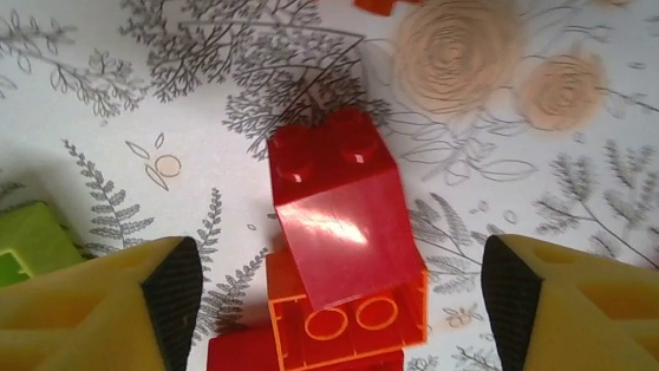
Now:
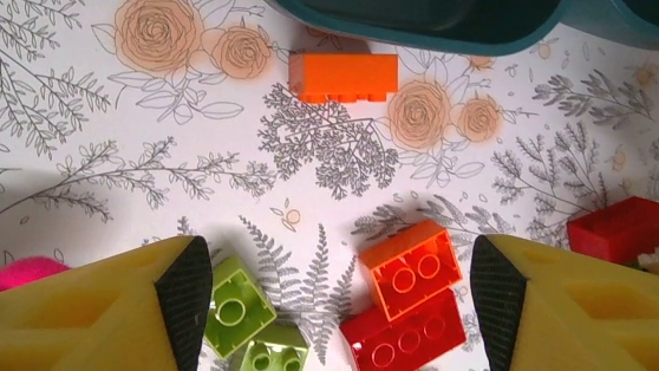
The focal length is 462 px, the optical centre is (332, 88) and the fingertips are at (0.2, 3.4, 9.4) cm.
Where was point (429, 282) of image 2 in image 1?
[369, 336]
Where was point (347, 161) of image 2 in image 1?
[293, 100]
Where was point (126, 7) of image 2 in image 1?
out of view
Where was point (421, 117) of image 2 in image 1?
[457, 60]
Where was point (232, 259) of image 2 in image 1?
[38, 207]
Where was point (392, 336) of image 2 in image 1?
out of view
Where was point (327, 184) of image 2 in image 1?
[244, 130]
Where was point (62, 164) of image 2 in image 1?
out of view
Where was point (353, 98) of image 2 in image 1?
out of view
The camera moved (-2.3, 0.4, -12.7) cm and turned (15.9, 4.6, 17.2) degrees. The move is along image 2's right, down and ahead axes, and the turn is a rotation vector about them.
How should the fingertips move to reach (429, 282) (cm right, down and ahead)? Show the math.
Same point in image 1: (369, 336)
Lens distortion: small
Corrected for the turn = (369, 336) rotated by (-15.9, -4.6, -17.2) degrees = (444, 506)
Shift in y = 506 - 282 = 224 px
Pixels from centre = 506 - 88 = 418 px
Depth = (focal length · move down - pixels from centre · move ahead) / shift = (462 · 0.4 - 418 · (-12.7)) / 224 = (184.8 - (-5308.6)) / 224 = 5493.4 / 224 = 24.5 cm
Right of the camera ≈ 5.2 cm
Down from the camera ≈ 10.5 cm
Offset = (right, down, depth) - fingertips = (5.2, 10.5, 24.5) - (0.2, 3.4, 9.4) = (5.0, 7.1, 15.1) cm
Would the fingertips close on that exact spot? no
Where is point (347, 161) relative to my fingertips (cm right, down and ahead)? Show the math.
Same point in image 1: (293, 100)
Lens distortion: small
Corrected for the turn = (293, 100) rotated by (-15.9, -4.6, -17.2) degrees = (278, 249)
Shift in y = 249 - 161 = 88 px
Pixels from centre = 249 - 88 = 161 px
Depth = (focal length · move down - pixels from centre · move ahead) / shift = (462 · 0.4 - 161 · (-12.7)) / 88 = (184.8 - (-2044.7)) / 88 = 2229.5 / 88 = 25.3 cm
Right of the camera = (x - centre x) · depth / focal length = (347 - 332) · 25.3 / 462 = 0.8 cm
Down from the camera = (y - centre y) · depth / focal length = (161 - 88) · 25.3 / 462 = 4.0 cm
Offset = (right, down, depth) - fingertips = (0.8, 4.0, 25.3) - (0.2, 3.4, 9.4) = (0.6, 0.6, 15.9) cm
Would the fingertips close on that exact spot? no
